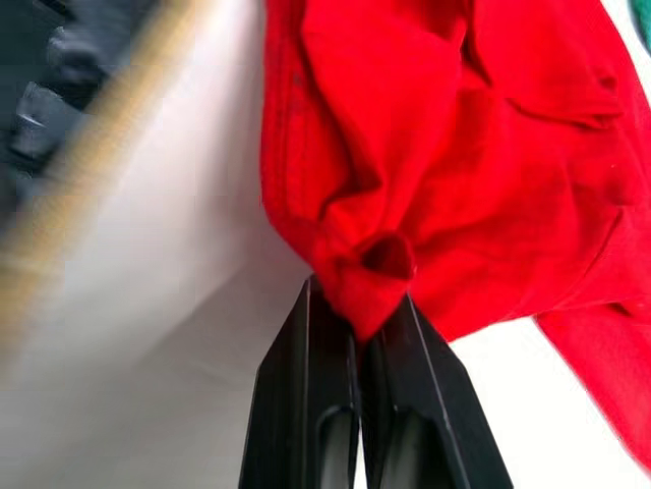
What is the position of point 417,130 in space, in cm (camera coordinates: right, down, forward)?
(2.6, -3.1, 11.2)

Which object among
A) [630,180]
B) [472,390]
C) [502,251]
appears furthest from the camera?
[630,180]

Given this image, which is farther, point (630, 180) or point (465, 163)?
point (630, 180)

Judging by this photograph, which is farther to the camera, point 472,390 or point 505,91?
point 505,91

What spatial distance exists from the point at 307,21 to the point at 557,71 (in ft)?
0.453

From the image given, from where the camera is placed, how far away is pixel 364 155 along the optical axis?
9.7 cm

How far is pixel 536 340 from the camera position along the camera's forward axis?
164mm

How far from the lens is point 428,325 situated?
6.9 cm

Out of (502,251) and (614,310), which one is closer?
(502,251)

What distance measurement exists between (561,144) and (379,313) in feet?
0.506

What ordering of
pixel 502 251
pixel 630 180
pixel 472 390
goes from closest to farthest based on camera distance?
pixel 472 390 < pixel 502 251 < pixel 630 180

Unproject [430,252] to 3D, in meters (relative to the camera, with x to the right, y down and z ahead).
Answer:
(0.029, 0.003, 0.112)

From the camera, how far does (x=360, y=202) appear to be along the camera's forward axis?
0.294ft

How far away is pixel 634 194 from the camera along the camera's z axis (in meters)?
0.175

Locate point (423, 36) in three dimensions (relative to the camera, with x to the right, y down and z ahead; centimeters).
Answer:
(3.1, -6.5, 12.5)

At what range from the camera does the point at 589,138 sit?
184 mm

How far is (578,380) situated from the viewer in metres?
0.179

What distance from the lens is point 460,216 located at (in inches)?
4.76

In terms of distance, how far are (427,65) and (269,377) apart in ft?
0.344

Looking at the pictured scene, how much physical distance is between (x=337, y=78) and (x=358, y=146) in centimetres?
1.7

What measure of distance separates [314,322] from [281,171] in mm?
37

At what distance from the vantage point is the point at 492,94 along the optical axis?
0.148m
